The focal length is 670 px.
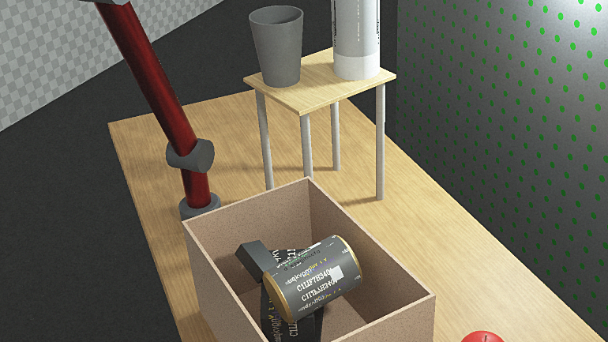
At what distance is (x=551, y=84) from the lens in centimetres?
121.5

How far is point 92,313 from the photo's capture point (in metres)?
2.27

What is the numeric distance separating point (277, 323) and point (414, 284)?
0.635ft

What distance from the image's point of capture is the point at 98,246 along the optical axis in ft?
8.44

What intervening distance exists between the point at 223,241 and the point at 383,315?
25.1 centimetres

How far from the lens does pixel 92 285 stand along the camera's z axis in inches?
94.05

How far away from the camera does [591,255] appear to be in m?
1.23

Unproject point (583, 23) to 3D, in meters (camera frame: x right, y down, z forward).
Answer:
(0.463, -0.245, 1.103)

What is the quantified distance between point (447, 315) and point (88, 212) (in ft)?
6.90

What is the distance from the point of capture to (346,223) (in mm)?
914

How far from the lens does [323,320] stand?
972 millimetres

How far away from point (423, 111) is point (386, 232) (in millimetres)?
639

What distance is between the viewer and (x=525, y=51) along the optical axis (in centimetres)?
126.1

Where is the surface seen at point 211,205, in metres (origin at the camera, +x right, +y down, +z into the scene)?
(-0.163, 0.061, 1.175)

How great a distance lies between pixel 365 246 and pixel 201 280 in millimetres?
232

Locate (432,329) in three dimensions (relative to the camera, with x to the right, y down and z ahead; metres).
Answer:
(0.154, 0.190, 0.796)

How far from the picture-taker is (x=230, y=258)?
3.230 ft
